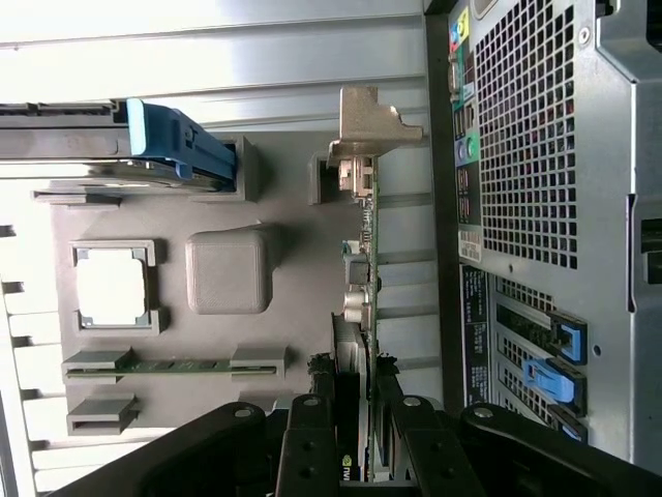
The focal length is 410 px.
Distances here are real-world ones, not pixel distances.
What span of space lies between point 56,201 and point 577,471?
0.926 feet

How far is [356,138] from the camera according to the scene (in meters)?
0.122

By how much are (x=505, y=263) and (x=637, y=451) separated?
0.099 metres

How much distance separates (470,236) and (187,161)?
0.174 m

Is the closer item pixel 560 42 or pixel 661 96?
pixel 661 96

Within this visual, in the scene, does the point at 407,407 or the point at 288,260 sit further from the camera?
the point at 288,260

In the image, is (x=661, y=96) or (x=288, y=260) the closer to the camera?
(x=661, y=96)

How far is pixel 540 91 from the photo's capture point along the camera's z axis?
0.162 metres

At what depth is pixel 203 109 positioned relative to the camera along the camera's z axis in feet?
0.906

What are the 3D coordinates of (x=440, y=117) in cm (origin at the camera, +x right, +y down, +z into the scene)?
(7.1, -8.7, 26.1)

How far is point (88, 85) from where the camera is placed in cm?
27.4

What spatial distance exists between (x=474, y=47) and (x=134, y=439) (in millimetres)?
349

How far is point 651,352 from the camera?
12.3cm

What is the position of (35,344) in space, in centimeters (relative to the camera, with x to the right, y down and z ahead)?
(-21.5, 6.6, 29.4)

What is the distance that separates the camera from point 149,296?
0.897 ft

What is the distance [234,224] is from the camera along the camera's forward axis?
0.280 metres

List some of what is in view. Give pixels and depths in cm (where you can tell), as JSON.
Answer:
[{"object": "holder", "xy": [230, 271], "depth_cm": 14.1}, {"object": "gpu", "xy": [360, 271]}]

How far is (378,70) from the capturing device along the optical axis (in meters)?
0.273
